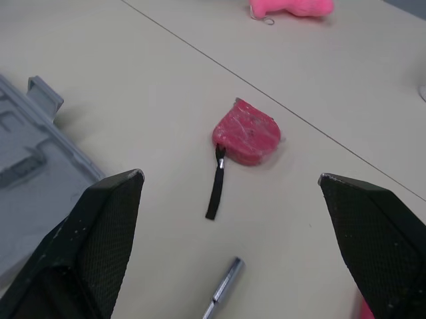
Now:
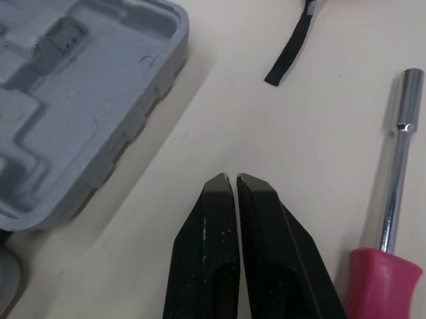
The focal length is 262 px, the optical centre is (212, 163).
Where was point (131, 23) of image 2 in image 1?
[77, 167]
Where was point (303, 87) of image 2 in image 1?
[169, 248]
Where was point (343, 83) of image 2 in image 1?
[196, 253]
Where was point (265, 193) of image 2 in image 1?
on the gripper
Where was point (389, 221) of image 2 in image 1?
out of view
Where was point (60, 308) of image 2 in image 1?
out of view
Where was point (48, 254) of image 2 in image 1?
out of view
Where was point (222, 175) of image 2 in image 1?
hidden
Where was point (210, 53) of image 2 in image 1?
hidden
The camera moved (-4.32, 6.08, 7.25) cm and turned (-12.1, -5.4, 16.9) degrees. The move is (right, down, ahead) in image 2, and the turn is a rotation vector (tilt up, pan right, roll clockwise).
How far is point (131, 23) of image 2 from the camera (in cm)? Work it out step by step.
In image 1: (77, 167)
Lens distortion: small
Without the rotation = (77, 167) rotated by (12.1, 5.4, -16.9) degrees = (105, 147)
Parallax in y = 147 - 23 = 124 px
Pixels from centre = 147 - 163 = -16 px
Depth = (focal length * move down - pixels from centre * move ahead) / parallax = (262 * 6.08 - (-16) * 7.25) / 124 = (1592.96 - (-116)) / 124 = 1708.96 / 124 = 13.8 cm
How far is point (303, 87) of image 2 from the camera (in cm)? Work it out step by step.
In image 1: (169, 248)
Lens distortion: small
Without the rotation = (169, 248) rotated by (12.1, 5.4, -16.9) degrees = (212, 195)
Parallax in y = 195 - 87 = 108 px
Pixels from centre = 195 - 163 = 32 px
Depth = (focal length * move down - pixels from centre * move ahead) / parallax = (262 * 6.08 - 32 * 7.25) / 108 = (1592.96 - 232) / 108 = 1360.96 / 108 = 12.6 cm
